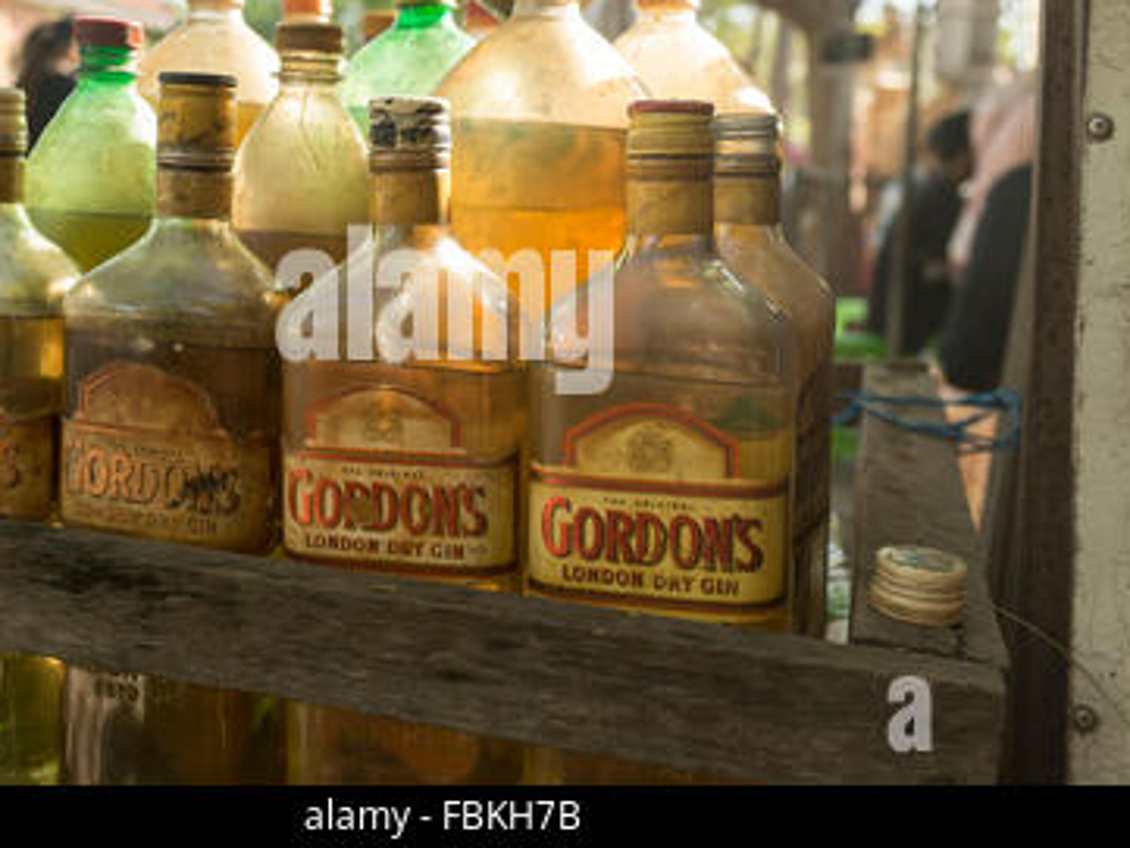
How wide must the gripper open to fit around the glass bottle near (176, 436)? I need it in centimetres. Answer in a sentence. I'd put it at 8.0 cm.
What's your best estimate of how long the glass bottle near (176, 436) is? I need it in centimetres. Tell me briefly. close to 26.5 cm
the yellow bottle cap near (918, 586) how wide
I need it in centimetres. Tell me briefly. 3.2 cm wide.
